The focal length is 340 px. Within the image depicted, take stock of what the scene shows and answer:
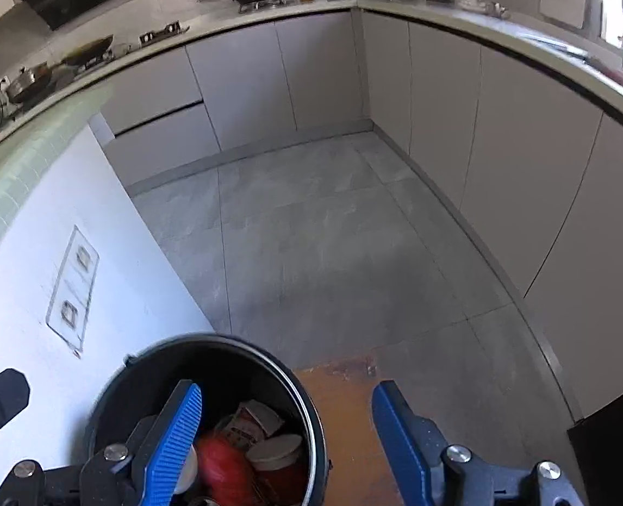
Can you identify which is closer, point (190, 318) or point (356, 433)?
point (356, 433)

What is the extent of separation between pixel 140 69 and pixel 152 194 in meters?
0.735

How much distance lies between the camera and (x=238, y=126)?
5.515 ft

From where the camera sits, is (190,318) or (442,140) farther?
(442,140)

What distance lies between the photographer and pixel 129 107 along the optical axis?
1.391 meters

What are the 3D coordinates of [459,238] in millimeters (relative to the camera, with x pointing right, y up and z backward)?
(583, 72, -1235)

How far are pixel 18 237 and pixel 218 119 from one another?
58.65 inches

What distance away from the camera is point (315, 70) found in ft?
5.061

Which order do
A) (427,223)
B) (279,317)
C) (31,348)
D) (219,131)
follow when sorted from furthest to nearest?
(219,131) > (427,223) > (279,317) > (31,348)

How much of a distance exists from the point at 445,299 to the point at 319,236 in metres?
0.541

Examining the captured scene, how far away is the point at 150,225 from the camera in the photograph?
154.1cm

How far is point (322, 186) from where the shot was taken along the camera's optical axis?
5.095 feet

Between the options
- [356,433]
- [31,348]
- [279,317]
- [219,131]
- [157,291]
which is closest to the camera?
[31,348]

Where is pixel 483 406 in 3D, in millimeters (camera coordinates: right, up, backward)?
(507, -417, -797)

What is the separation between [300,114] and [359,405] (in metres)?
1.592

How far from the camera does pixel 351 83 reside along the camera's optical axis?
1631mm

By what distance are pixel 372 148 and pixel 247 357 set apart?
1642 mm

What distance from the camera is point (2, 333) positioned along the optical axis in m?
0.231

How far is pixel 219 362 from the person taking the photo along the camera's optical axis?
1.028 feet

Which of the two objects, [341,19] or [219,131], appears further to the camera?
[219,131]

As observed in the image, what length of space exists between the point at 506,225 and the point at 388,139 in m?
0.916

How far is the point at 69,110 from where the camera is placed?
41.7 centimetres

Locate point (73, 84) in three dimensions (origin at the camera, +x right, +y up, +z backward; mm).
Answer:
(-1135, 899, -1193)
